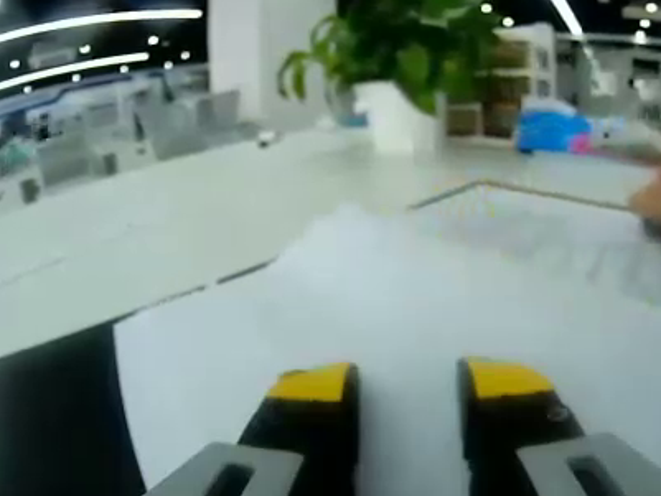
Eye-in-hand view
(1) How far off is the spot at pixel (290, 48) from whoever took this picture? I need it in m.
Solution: It's 2.882 meters away.
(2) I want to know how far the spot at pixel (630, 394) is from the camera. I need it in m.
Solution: Maybe 0.088 meters.
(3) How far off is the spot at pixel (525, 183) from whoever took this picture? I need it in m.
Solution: Approximately 0.350 meters.
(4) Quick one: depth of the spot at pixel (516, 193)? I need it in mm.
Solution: About 328 millimeters.
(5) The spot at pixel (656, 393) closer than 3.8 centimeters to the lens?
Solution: no
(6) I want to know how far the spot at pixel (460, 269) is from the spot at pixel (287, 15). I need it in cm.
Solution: That's roughly 335.4 centimeters.
